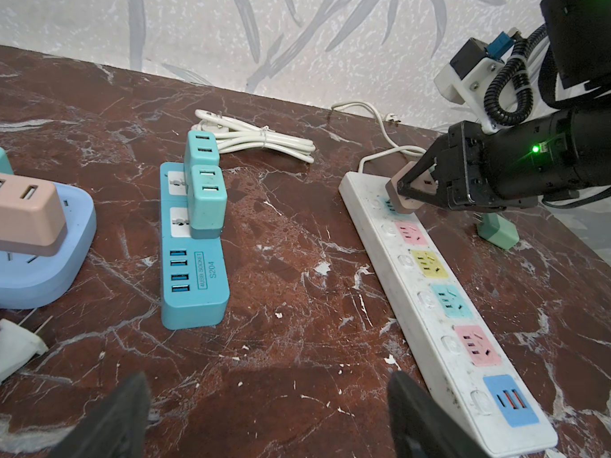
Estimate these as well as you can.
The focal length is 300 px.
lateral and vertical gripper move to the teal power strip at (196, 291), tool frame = Left: 5.2 cm, down: 6.0 cm
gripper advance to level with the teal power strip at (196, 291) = 11.9 cm
